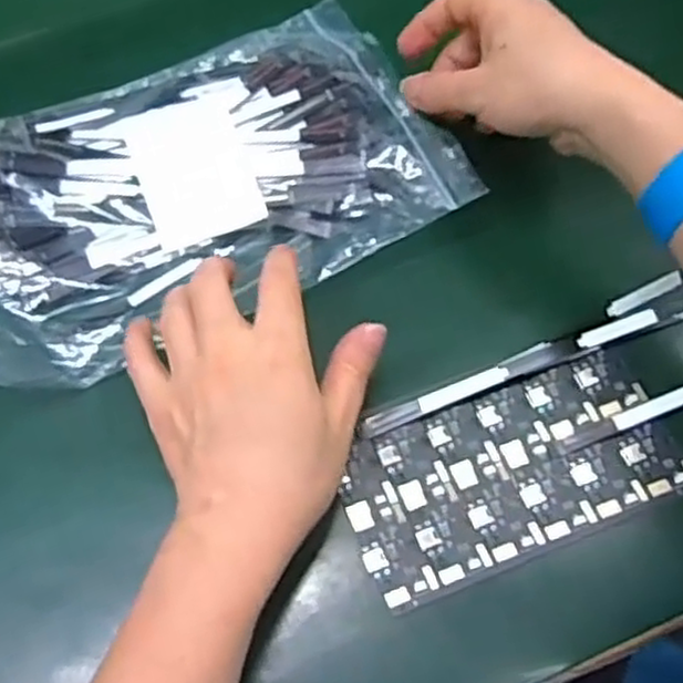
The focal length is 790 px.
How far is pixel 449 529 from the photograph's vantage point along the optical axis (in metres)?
0.305

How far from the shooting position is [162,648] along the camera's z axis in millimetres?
238

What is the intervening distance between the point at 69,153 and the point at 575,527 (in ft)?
0.897

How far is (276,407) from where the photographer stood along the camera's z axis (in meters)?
0.265

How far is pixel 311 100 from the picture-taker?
1.235 ft

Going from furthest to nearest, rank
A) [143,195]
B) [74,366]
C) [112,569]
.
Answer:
[143,195] > [74,366] > [112,569]

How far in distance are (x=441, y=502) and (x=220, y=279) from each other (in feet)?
0.397

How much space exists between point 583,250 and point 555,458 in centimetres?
12.1

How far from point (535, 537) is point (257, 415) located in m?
0.120

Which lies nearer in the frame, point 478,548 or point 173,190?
point 478,548

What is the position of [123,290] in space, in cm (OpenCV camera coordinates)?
(-9.7, -2.3, 34.7)

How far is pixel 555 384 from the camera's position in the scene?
0.334 metres

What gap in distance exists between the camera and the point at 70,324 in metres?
0.338

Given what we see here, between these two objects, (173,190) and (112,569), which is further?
(173,190)

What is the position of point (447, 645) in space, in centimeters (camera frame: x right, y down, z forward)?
(3.8, 11.0, 28.5)

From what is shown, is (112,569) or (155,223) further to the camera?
(155,223)

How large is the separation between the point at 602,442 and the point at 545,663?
8.9cm

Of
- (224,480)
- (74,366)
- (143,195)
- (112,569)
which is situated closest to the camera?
(224,480)

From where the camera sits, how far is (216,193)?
362 mm

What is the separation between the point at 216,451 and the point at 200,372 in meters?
0.029

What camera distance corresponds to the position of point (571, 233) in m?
0.396

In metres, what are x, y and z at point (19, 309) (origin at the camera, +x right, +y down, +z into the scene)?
(-0.139, -0.014, 0.333)

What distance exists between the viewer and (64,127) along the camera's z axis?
1.243 ft
